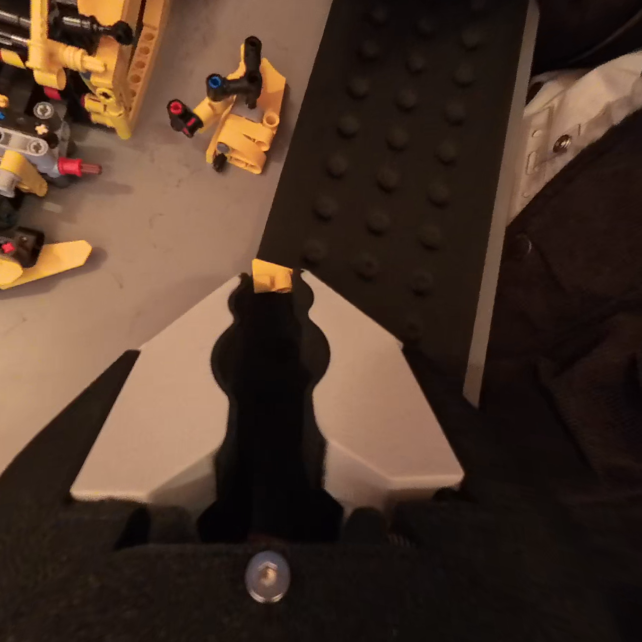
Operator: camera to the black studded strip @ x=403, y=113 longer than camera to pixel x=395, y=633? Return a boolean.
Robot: True
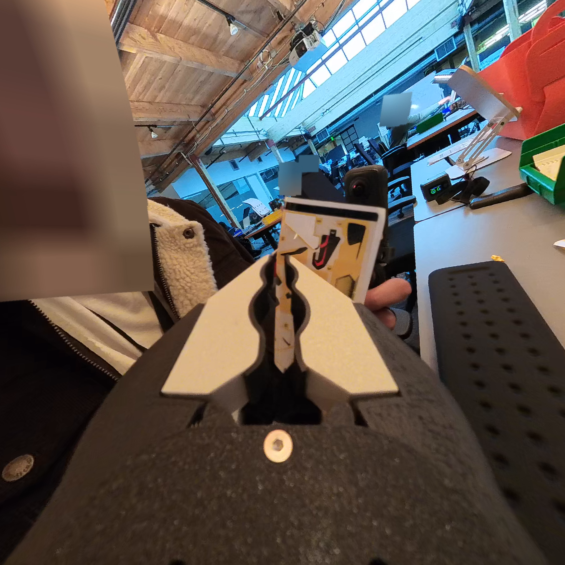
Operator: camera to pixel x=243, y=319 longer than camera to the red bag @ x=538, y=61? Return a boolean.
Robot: False
